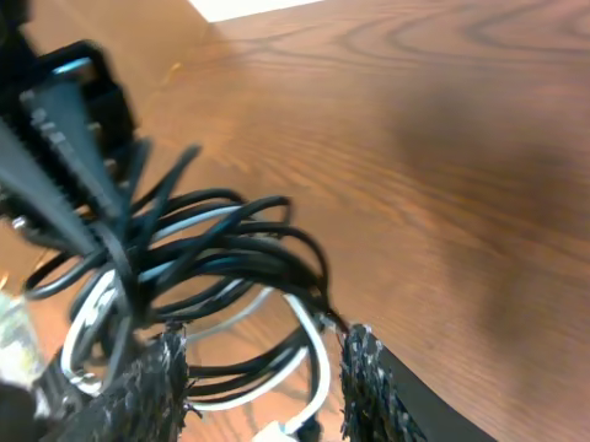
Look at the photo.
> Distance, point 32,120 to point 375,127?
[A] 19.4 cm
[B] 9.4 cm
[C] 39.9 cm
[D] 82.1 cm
[C]
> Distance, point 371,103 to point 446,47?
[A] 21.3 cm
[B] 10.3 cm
[B]
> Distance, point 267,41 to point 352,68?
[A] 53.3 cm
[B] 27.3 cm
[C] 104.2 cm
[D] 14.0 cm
[B]
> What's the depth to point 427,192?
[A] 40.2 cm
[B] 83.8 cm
[A]
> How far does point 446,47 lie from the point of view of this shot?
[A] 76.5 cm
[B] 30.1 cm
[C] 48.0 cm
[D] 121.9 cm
[C]
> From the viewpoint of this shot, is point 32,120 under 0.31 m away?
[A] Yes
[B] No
[A]
